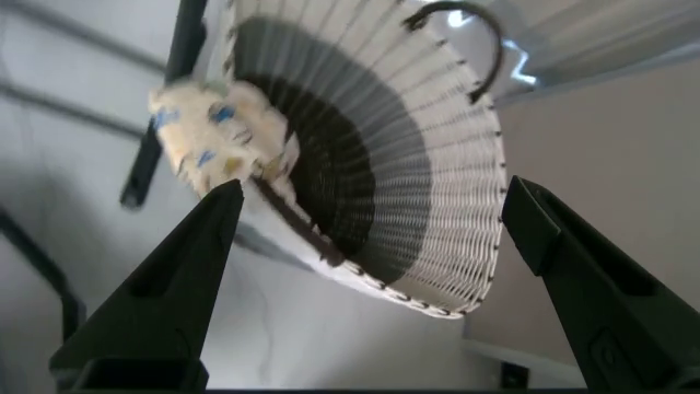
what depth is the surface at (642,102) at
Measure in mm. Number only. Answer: 881
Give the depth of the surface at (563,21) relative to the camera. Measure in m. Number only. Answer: 1.172
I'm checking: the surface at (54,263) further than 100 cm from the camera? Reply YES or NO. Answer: NO
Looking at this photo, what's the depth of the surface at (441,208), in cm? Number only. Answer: 59.7
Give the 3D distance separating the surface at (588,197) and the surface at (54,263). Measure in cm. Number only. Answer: 117.3
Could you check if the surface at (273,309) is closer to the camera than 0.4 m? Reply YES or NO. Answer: NO
